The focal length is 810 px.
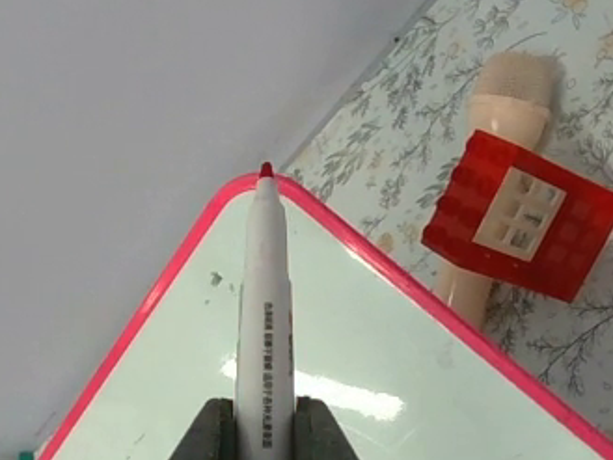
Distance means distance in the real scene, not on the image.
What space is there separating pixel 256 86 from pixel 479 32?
18.6 centimetres

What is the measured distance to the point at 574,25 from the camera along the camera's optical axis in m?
0.505

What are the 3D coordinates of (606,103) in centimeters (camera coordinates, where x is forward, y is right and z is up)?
(47.2, 16.9, 7.0)

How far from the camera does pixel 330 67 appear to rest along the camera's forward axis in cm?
67.0

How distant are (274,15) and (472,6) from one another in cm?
14.4

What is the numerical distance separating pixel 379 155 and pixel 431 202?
7.4 cm

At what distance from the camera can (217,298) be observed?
1.069 ft

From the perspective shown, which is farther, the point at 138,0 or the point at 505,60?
the point at 138,0

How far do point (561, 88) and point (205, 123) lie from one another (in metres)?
0.297

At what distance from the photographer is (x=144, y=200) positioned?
731 mm

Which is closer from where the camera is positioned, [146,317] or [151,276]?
[146,317]

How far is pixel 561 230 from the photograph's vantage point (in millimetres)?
443

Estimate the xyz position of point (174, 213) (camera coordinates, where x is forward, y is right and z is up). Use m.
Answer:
(0.755, -0.125, 0.014)

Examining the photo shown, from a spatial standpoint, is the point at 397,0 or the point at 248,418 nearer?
the point at 248,418

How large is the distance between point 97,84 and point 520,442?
0.444 m

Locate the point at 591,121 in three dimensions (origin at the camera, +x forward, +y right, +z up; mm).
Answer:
(476, 162, 60)

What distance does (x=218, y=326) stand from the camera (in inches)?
12.99

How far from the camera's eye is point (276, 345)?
133 mm

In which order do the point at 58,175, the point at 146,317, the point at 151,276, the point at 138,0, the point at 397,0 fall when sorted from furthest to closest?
the point at 151,276 → the point at 58,175 → the point at 397,0 → the point at 138,0 → the point at 146,317

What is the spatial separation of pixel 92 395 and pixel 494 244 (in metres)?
0.211

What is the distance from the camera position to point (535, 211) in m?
0.423

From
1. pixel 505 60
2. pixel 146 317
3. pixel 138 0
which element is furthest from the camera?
pixel 138 0

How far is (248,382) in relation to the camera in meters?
0.129
